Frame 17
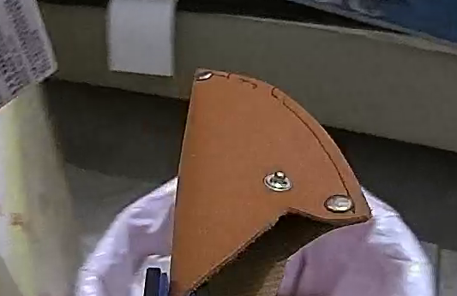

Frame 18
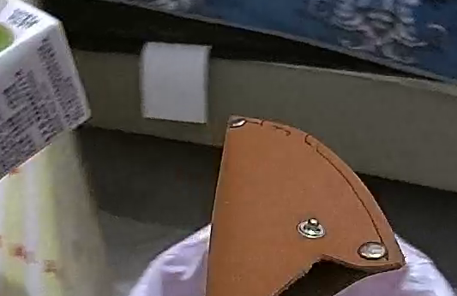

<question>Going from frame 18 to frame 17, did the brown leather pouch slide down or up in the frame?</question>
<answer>up</answer>
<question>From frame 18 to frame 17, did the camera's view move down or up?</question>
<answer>down</answer>
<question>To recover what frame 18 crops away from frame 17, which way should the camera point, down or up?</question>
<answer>down</answer>
